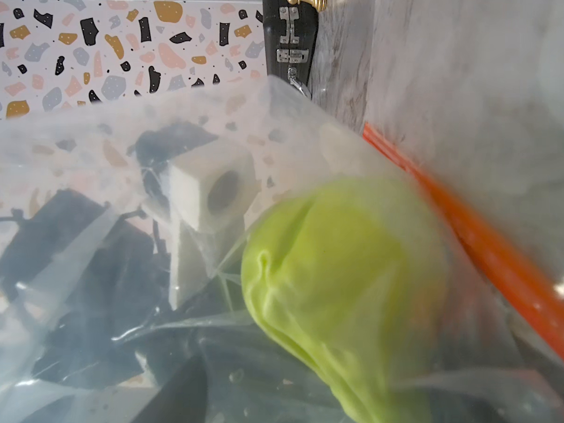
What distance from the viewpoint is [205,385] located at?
0.10m

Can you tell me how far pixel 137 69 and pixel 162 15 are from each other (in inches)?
5.29

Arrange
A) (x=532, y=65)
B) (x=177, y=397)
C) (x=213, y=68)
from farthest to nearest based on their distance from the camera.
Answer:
(x=213, y=68) > (x=177, y=397) > (x=532, y=65)

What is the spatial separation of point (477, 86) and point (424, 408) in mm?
72

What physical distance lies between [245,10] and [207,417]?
2.714 ft

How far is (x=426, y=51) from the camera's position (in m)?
0.09

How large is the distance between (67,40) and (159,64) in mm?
217

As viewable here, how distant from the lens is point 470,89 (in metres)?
0.07

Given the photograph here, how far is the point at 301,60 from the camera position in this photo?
377mm

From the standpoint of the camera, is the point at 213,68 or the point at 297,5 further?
the point at 213,68

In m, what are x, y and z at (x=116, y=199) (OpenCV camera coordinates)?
(-0.073, -0.006, 0.152)

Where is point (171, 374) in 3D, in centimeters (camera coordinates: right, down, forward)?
(-3.7, 5.2, 11.8)

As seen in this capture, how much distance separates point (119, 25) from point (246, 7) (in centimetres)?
30.1

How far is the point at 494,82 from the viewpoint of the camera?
0.202 feet

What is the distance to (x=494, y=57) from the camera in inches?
2.40

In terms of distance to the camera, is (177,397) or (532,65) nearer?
(532,65)

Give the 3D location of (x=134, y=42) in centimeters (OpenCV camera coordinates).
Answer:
(-34.5, -37.8, 77.6)

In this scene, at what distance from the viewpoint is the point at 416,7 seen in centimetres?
9.4

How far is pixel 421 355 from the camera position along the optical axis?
0.07 metres

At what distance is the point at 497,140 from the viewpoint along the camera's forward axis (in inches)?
2.45

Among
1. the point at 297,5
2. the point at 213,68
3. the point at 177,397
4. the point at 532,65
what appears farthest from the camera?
the point at 213,68

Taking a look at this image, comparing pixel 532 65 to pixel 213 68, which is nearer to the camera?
pixel 532 65

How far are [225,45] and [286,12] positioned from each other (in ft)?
1.53
